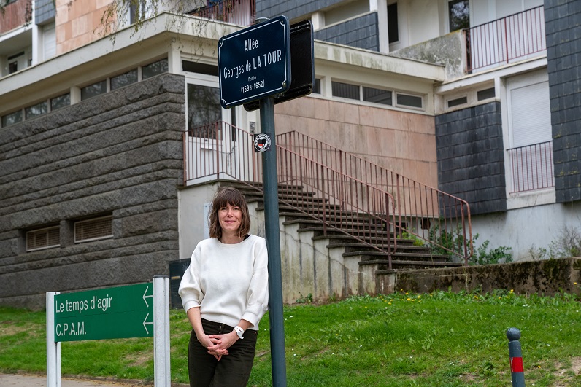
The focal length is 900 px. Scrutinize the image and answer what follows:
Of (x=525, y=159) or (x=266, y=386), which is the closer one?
(x=266, y=386)

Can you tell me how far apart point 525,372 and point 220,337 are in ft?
13.2

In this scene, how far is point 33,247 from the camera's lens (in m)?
19.8

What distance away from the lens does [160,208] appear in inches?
645

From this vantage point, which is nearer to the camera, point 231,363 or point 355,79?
point 231,363

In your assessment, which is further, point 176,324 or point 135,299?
point 176,324

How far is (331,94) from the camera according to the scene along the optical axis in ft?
60.4

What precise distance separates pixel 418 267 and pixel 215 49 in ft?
18.3

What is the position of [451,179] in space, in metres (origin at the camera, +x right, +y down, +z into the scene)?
(3.55, -0.31, 19.75)

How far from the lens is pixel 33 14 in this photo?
2862 cm

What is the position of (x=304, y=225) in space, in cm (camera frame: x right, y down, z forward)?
(23, 54, 1516)

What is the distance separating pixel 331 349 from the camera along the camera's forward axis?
941cm

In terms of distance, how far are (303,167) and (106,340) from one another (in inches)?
248

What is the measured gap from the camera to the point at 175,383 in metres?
8.95

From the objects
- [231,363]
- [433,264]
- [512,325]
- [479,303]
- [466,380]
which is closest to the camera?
[231,363]

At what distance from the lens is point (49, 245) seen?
1927 centimetres

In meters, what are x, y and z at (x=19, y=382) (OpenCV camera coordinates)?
(-3.11, 2.17, 10.27)

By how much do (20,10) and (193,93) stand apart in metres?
16.2

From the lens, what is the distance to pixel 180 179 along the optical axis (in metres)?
16.3

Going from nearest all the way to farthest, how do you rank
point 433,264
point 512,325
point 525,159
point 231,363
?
point 231,363
point 512,325
point 433,264
point 525,159

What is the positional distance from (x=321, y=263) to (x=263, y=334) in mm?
4119

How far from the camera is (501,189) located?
18.7 m

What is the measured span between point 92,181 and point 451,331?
406 inches
